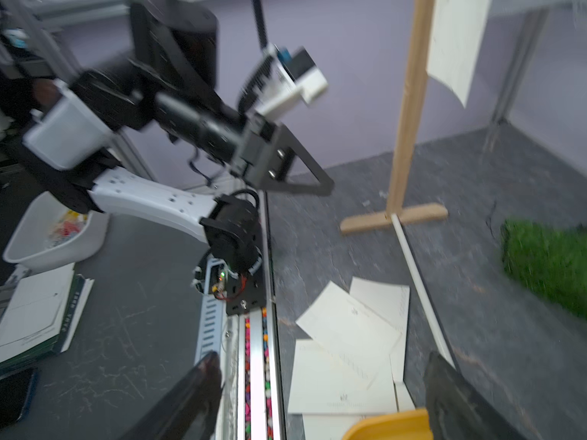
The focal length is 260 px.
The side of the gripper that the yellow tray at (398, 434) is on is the right.
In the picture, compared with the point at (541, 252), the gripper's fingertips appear lower.
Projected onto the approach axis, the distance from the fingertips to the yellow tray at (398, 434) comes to 4.2 inches.
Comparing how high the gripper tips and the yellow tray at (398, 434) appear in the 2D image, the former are higher.
